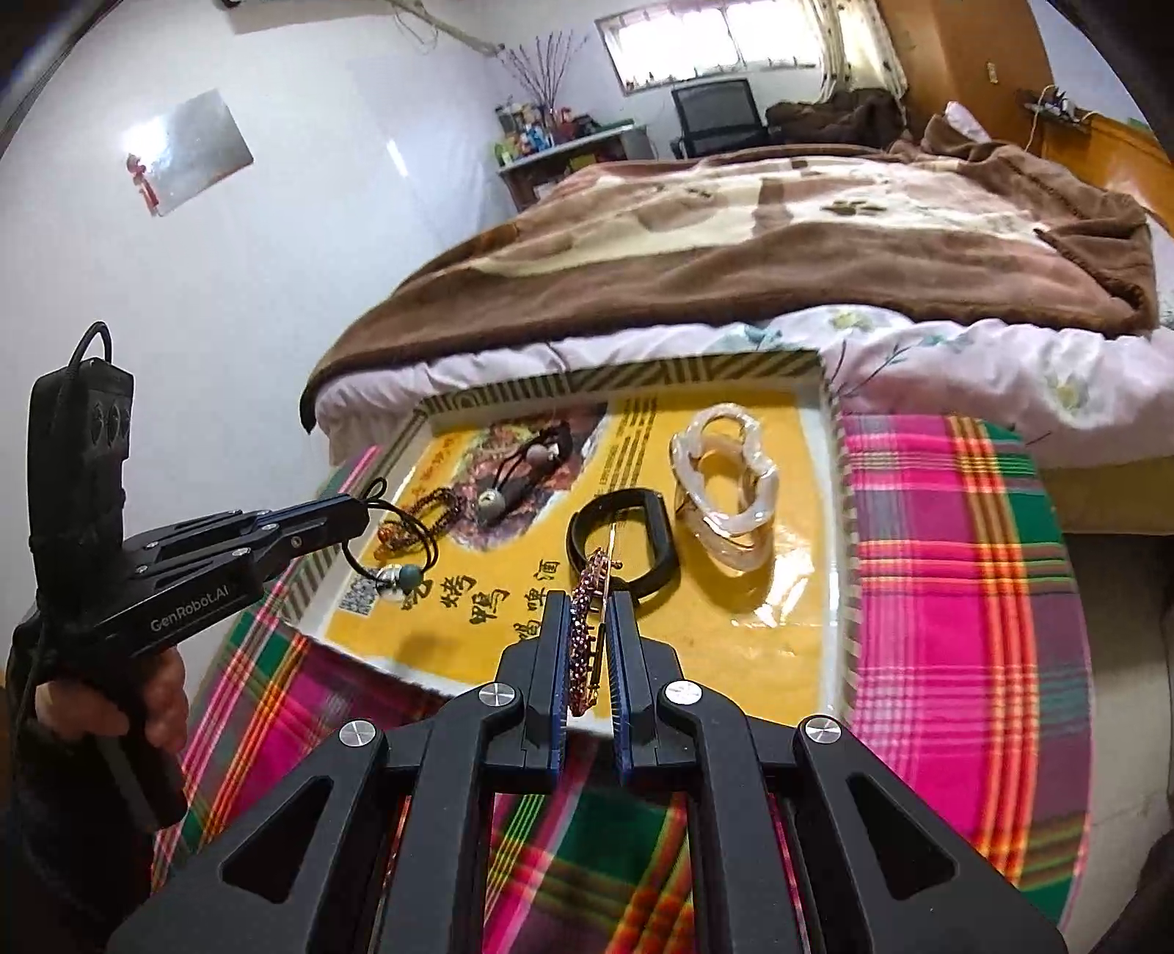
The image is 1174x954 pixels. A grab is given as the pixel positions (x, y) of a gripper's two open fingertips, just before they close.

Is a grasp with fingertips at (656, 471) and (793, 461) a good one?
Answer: Yes

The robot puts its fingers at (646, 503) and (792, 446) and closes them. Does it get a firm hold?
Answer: Yes

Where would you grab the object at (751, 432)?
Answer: [[660, 501], [789, 472]]

